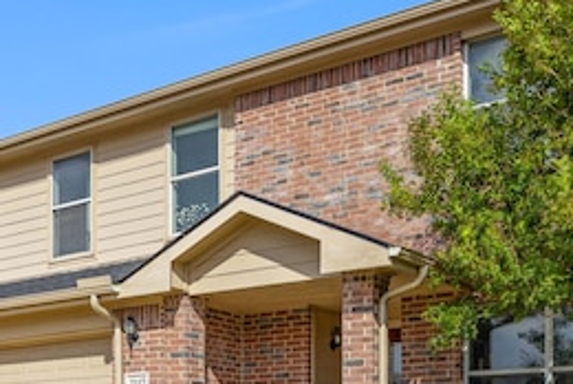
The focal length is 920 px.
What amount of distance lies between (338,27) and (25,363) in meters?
6.70

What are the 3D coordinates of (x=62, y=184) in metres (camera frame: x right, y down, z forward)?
(-3.59, -0.11, 14.99)

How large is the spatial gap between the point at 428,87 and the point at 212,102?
3.42 meters

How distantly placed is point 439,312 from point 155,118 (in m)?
6.28

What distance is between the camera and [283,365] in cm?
1216

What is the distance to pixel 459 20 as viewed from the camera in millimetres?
10881

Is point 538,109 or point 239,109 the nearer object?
point 538,109

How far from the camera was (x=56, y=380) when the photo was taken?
1313 cm

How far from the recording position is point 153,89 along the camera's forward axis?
13295mm

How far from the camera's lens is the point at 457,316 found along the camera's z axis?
8.71 metres

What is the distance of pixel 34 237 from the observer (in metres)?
15.1

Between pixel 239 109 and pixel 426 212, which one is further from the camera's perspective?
pixel 239 109

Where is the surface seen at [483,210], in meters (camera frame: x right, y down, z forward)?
(1.81, 0.18, 8.41)

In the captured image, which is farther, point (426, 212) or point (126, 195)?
point (126, 195)

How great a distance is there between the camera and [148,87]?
528 inches

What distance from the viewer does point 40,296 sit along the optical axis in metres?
12.7

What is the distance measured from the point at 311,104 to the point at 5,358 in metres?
6.06

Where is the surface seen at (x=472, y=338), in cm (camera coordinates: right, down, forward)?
(196, 154, 956)

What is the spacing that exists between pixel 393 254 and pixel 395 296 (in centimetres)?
69

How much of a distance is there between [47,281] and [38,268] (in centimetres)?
78

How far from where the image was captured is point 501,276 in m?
7.90
